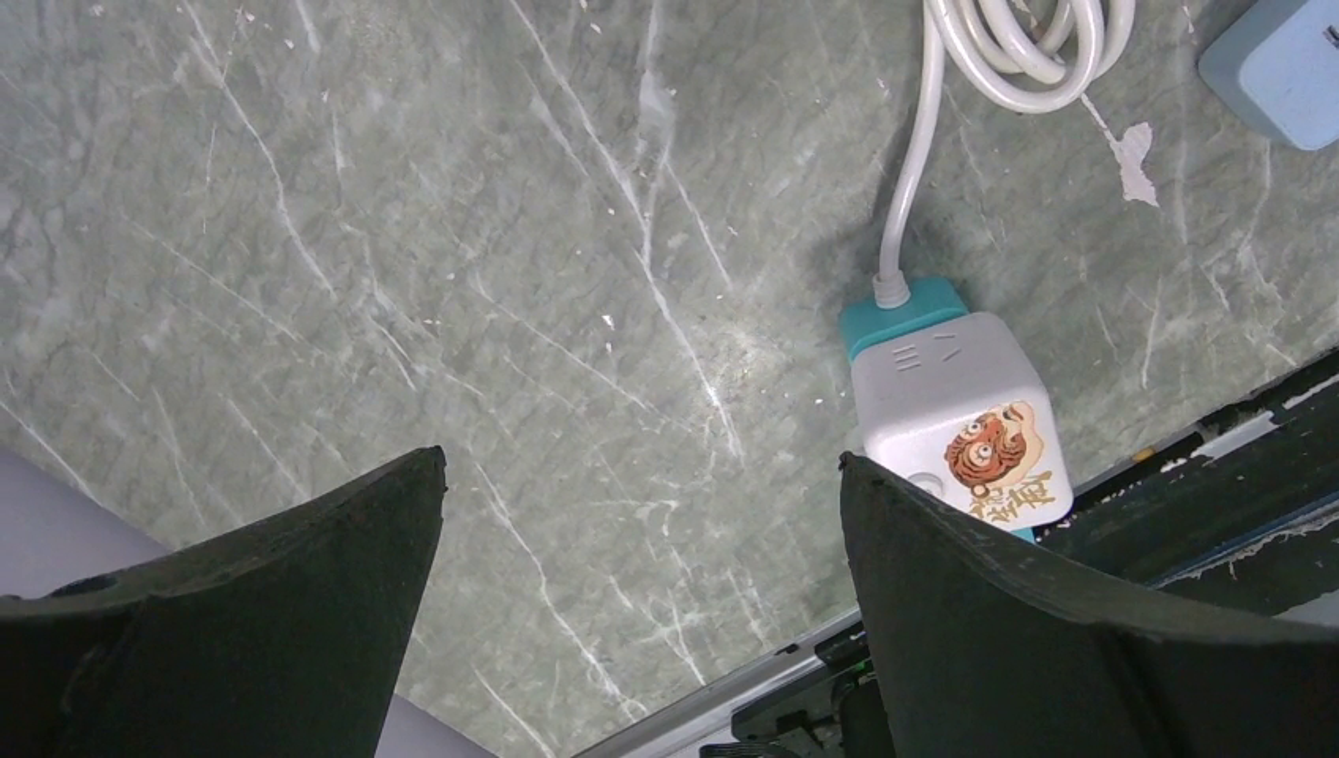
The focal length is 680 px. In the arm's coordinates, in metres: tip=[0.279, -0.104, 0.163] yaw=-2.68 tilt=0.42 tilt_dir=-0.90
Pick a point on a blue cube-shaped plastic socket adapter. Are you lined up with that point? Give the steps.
Blue cube-shaped plastic socket adapter: at (1271, 62)
Where the gripper would land: (689, 257)
Error right in the image ≈ 0.181 m
Error up in the image ≈ 0.079 m
Image right, in the arm's axes = (cos(yaw), sin(yaw)) = (cos(-2.68), sin(-2.68)) = (-0.895, -0.445)
Image up, in the arm's axes = (-sin(yaw), cos(yaw)) = (0.445, -0.895)
Move = error right · image right + error up · image up = 0.181 · (-0.895, -0.445) + 0.079 · (0.445, -0.895) = (-0.127, -0.151) m
Target = tip + move = (0.279, -0.104) + (-0.127, -0.151) = (0.152, -0.255) m
Length of the move = √((-0.127)² + (-0.151)²) = 0.197 m
Lined up (within 0.02 m)? 0.197 ≥ 0.02, so no
